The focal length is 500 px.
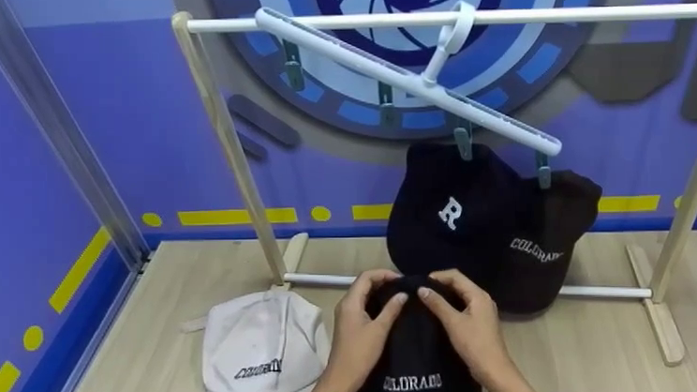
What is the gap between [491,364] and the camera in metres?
0.508

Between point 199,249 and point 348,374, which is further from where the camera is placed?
point 199,249

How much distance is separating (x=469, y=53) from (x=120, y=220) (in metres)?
0.679

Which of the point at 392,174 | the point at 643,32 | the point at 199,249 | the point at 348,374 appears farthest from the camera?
the point at 199,249

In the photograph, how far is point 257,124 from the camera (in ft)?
2.627

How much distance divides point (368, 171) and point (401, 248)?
0.173 meters

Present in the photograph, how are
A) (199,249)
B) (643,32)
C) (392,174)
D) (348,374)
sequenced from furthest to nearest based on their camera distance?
(199,249) > (392,174) > (643,32) > (348,374)

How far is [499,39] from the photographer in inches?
26.07

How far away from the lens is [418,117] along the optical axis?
76.5cm

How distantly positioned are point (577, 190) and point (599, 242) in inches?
10.69

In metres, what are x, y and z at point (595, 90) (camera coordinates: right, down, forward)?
(0.364, -0.156, 0.696)

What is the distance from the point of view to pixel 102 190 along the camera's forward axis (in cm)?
90.4

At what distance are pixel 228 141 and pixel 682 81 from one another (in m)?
0.638

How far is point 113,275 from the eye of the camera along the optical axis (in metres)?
0.967

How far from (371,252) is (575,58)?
1.517 ft

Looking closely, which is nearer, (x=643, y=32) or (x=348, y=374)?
(x=348, y=374)

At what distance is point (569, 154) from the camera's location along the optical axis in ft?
2.518

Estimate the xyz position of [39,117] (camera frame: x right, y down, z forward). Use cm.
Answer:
(-45.6, -11.8, 80.3)

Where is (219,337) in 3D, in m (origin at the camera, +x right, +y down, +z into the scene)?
(-0.187, 0.209, 0.755)

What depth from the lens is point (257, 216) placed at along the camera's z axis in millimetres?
748

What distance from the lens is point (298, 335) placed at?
2.334ft

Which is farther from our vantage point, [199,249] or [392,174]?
[199,249]

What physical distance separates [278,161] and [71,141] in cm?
31.8
